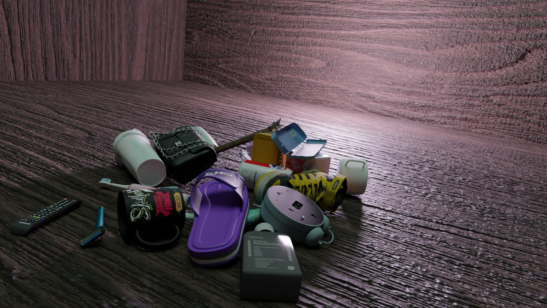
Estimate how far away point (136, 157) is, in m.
0.936
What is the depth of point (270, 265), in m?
0.600
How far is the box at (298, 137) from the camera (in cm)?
102.8
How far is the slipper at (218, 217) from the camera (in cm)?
71.3
